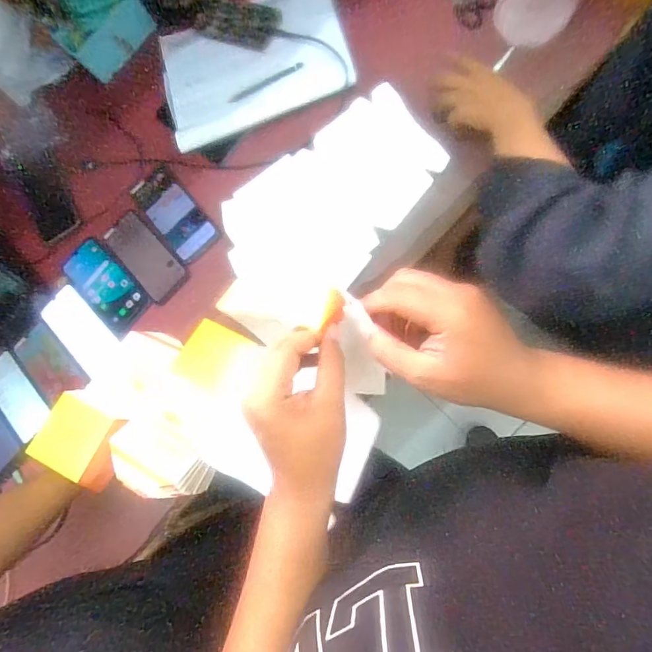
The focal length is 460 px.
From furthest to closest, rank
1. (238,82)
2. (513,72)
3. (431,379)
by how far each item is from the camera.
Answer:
(238,82) > (513,72) > (431,379)

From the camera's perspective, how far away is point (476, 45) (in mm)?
753

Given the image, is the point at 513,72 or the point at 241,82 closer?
the point at 513,72

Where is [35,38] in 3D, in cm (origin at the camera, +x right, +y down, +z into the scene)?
(-49.9, -49.5, 79.2)

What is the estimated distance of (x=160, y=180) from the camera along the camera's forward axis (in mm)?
770

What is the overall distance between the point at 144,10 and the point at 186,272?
18.33 inches

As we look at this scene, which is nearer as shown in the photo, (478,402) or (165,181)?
(478,402)

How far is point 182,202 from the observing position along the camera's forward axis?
75.3 cm

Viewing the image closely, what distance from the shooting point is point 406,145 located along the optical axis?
0.669 metres

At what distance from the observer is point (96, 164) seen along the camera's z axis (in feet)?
2.623

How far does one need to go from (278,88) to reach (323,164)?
0.153 meters

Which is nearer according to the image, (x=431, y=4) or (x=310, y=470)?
(x=310, y=470)

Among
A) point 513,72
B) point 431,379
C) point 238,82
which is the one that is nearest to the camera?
point 431,379

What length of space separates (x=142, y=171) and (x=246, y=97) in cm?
21.5

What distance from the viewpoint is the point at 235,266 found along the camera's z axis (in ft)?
2.322

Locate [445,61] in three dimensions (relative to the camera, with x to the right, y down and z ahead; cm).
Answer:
(20.3, -45.1, 78.3)

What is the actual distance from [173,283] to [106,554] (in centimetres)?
52.0

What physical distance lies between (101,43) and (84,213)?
0.954 feet

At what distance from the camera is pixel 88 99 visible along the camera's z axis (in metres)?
0.825

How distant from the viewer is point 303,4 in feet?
2.415

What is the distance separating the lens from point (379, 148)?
68.5 cm

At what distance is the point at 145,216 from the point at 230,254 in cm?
17.5

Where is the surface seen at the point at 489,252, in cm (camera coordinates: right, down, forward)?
(16.5, -7.5, 46.6)
